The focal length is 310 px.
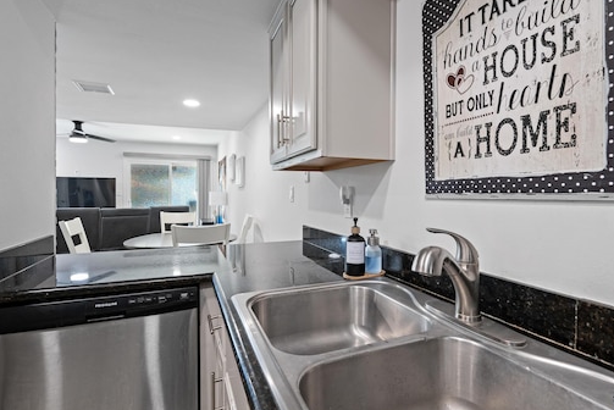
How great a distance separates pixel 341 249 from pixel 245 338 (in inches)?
36.0

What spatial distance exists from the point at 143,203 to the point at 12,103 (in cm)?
619

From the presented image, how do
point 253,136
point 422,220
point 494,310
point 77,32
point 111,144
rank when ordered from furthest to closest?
point 111,144
point 253,136
point 77,32
point 422,220
point 494,310

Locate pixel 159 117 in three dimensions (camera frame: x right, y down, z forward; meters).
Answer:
(-1.76, -1.05, 3.66)

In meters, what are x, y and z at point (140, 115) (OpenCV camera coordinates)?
(-1.90, -1.04, 3.53)

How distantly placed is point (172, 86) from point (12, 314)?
6.85 ft

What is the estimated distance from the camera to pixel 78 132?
15.3ft

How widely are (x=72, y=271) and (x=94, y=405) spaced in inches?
22.0

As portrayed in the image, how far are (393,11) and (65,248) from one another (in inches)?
188

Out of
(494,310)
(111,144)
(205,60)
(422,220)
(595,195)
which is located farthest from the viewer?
(111,144)

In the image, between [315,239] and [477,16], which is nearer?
[477,16]

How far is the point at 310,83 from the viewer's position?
118 centimetres

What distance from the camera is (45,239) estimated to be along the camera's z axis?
1587 mm

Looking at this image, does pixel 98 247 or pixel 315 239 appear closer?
pixel 315 239

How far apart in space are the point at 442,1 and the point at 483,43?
0.85ft

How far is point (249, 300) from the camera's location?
0.99 metres

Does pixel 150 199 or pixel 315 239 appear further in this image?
pixel 150 199

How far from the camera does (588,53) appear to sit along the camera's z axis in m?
0.63

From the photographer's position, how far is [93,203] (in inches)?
247

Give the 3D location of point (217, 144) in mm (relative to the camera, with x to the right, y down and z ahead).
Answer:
(-2050, -1409, 7103)

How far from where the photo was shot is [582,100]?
64cm

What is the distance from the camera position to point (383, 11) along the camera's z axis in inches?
47.9

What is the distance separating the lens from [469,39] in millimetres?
898
